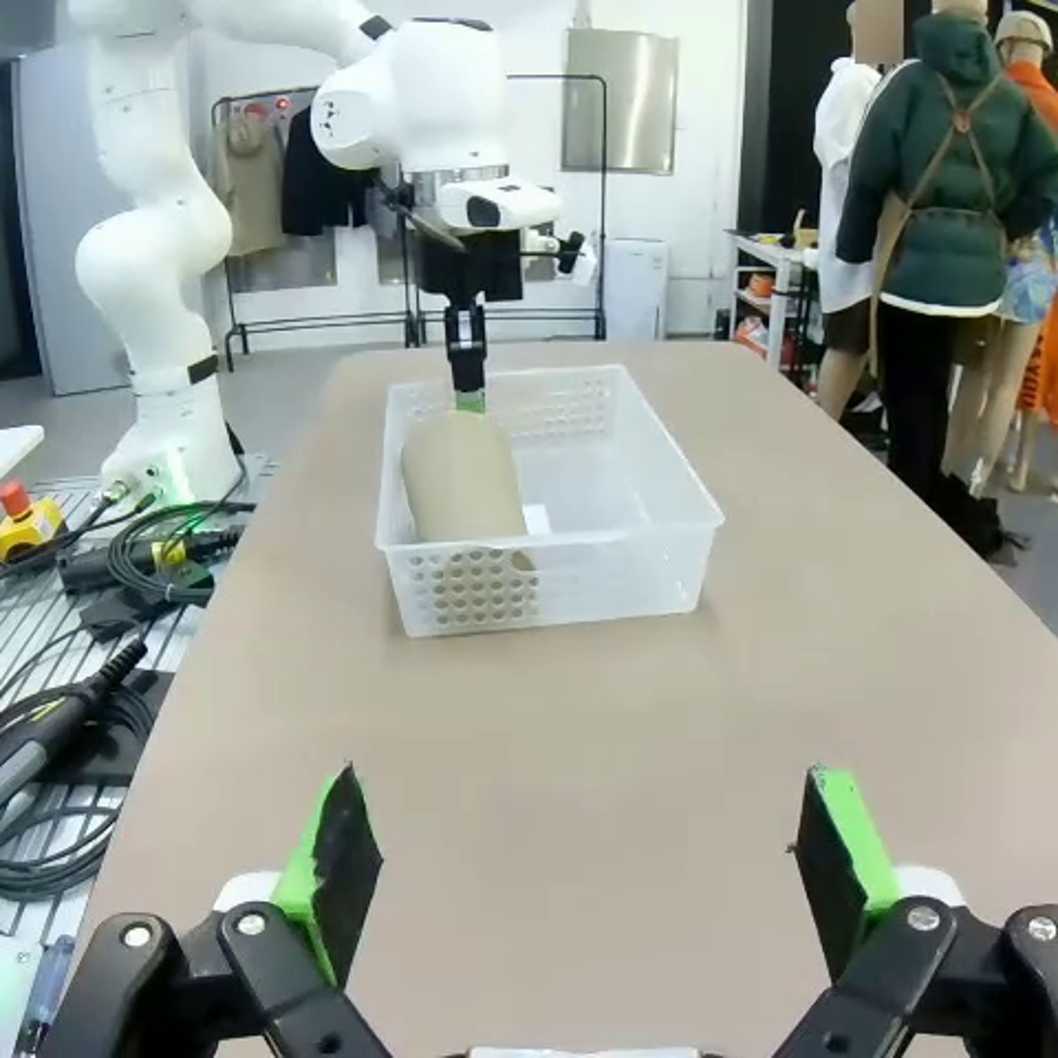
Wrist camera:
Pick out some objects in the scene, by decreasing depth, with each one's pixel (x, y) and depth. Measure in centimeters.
- white cabinet: [635, 272]; 393.1 cm
- black clothes rack: [239, 329]; 375.2 cm
- black garment: [318, 195]; 342.1 cm
- beige garment: [247, 157]; 321.0 cm
- black garment: [847, 331]; 228.9 cm
- mannequin: [845, 289]; 220.4 cm
- mannequin: [986, 400]; 215.3 cm
- black garment: [915, 355]; 190.8 cm
- beige garment: [898, 212]; 175.1 cm
- white plastic basket: [622, 523]; 63.2 cm
- beige cylinder: [459, 472]; 52.5 cm

